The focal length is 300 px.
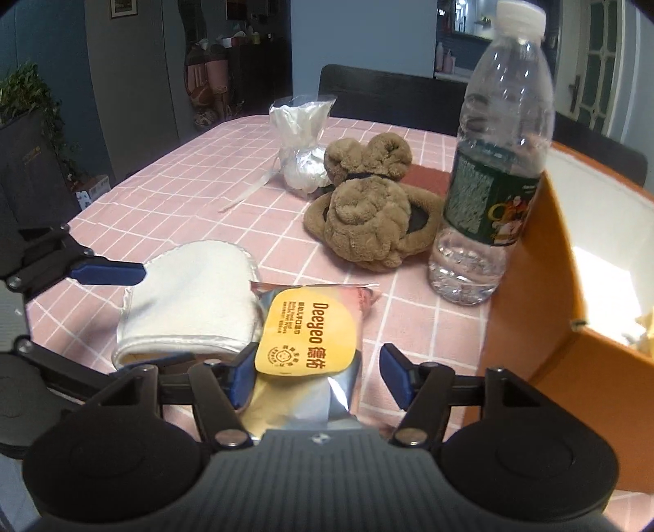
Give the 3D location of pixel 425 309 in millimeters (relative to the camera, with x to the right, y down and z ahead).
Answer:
(80, 26, 230)

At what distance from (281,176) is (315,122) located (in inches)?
4.87

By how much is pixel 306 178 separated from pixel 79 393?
30.0 cm

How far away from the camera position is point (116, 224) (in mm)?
336

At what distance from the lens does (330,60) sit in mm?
1617

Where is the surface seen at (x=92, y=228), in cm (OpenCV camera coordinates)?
(-31.9, -6.6, 33.2)

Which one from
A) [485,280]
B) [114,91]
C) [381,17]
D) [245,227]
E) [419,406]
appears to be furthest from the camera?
[114,91]

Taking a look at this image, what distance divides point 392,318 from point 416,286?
1.69 inches

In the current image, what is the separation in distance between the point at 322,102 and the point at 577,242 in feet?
1.153

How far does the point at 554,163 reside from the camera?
0.257 metres

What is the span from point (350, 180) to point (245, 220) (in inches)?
5.04

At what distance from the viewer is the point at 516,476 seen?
0.037 meters

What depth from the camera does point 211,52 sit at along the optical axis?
218.5cm

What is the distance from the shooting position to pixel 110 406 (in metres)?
0.056

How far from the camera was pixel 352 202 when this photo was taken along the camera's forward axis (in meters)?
0.248

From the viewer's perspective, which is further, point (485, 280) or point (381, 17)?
point (381, 17)

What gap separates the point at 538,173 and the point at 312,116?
0.229m

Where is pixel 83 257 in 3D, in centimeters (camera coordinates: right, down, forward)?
(-14.8, -1.2, 14.8)

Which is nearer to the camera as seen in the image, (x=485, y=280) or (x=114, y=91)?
(x=485, y=280)

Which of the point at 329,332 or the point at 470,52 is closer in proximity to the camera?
the point at 329,332

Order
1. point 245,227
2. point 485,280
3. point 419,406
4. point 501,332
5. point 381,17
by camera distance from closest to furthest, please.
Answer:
point 419,406, point 501,332, point 485,280, point 245,227, point 381,17

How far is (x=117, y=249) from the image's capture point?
29.4 cm

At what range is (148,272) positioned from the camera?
0.728ft
